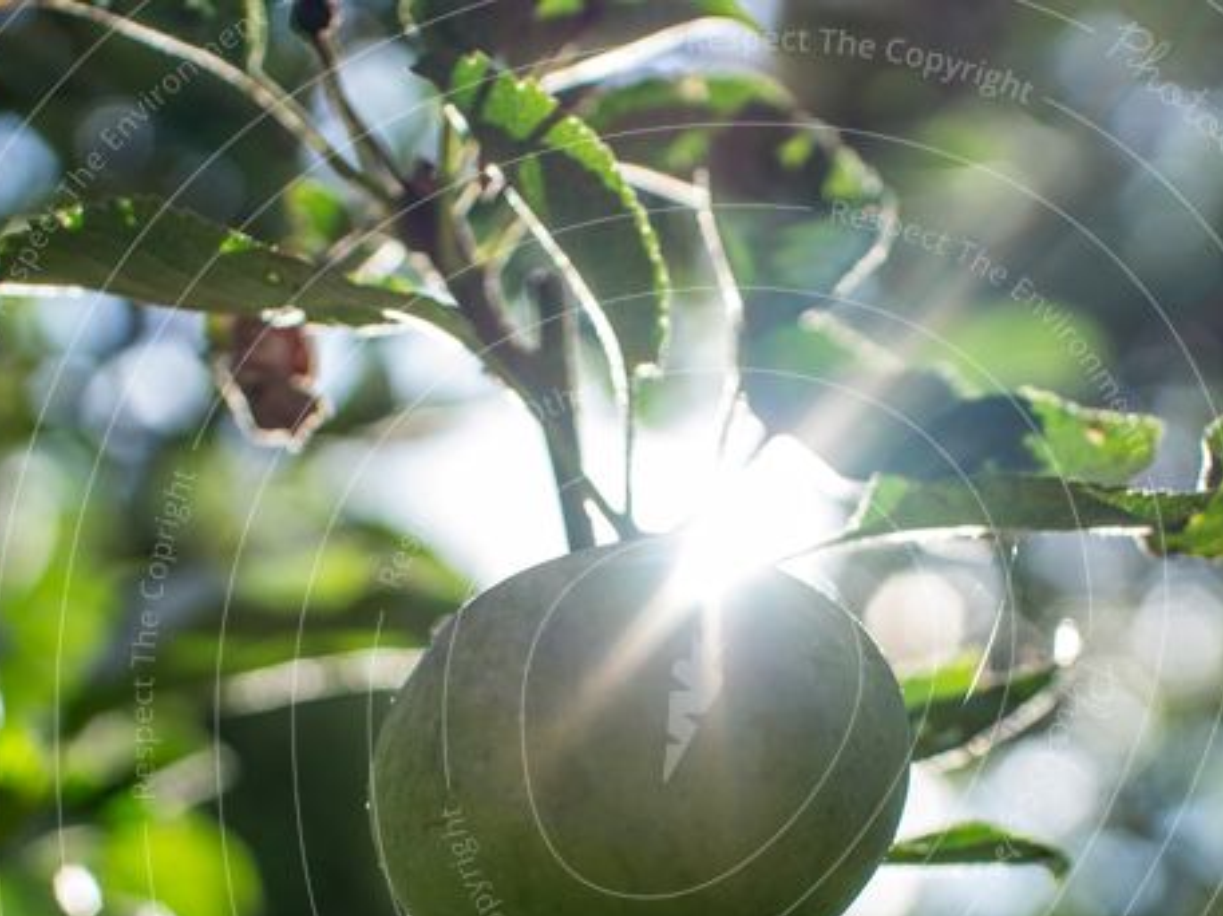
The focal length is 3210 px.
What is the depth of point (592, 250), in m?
0.419
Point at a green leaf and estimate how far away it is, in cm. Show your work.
Pixel: (191, 269)
Opposite edges: (4, 237), (458, 317)
Apparent size = √((458 − 4)² + (317 − 237)²) = 461 px
Real size ≈ 5.9 cm
Distance = focal length × real size / apparent size = 3210 × 5.9 / 461 = 41.1 cm
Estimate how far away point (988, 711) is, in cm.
45.2
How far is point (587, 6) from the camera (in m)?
0.441
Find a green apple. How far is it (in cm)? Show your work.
Pixel: (640, 778)
Opposite edges: (378, 836), (903, 713)
Apparent size = √((903 − 378)² + (836 − 713)²) = 539 px
Real size ≈ 6.4 cm
Distance = focal length × real size / apparent size = 3210 × 6.4 / 539 = 38.1 cm
